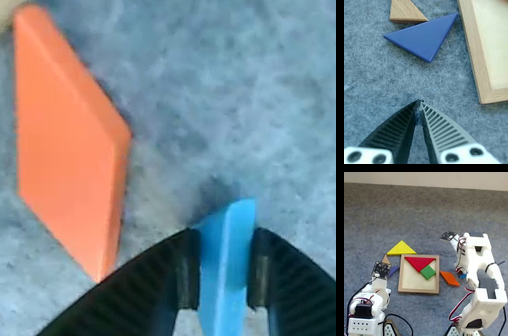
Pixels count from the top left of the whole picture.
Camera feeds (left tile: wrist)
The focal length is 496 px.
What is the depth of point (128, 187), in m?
0.129
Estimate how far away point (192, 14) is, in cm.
10.4
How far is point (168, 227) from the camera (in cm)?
13.3
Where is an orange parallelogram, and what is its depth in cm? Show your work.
Position in the image: (68, 142)
Opposite edges: (17, 144), (130, 142)
Size in the image = sqrt((130 - 17)^2 + (144 - 142)^2) = 113 px
Real size: about 2.6 cm
Distance = focal length * real size / size in the image = 496 * 2.6 / 113 = 11.4 cm
